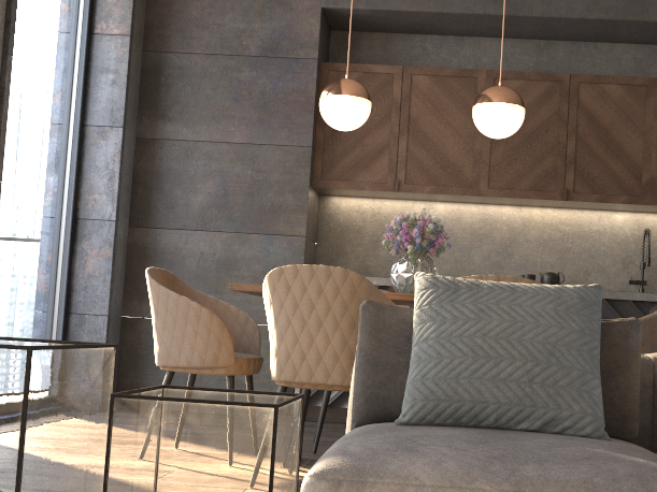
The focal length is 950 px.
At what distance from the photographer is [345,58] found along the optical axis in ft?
22.6

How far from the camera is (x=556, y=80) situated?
6.34 meters

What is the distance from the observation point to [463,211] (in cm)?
668

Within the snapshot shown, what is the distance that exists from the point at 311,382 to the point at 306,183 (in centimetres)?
300

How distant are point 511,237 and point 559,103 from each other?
99 centimetres

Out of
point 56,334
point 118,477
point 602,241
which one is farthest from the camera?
point 602,241

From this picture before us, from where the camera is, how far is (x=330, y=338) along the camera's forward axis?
346 cm

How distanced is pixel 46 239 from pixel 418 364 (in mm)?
3963

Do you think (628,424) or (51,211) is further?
(51,211)

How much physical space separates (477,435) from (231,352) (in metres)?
2.07

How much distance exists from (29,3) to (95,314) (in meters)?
1.89

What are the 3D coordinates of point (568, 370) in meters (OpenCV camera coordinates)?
(0.60, 0.31, 2.34)

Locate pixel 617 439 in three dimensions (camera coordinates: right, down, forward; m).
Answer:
(0.74, 0.50, 2.38)

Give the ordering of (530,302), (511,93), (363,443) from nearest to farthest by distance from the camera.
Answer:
1. (363,443)
2. (530,302)
3. (511,93)

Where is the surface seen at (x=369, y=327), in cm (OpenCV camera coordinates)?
(11, 23, 262)

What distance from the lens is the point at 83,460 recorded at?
2.90 ft

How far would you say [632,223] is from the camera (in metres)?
6.53

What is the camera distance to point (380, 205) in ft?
22.2

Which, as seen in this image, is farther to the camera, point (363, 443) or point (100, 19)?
point (100, 19)

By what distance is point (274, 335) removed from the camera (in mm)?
3563

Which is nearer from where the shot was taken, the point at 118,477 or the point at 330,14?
the point at 118,477

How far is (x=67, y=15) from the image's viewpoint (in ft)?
19.7

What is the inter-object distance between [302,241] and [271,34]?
1412 mm
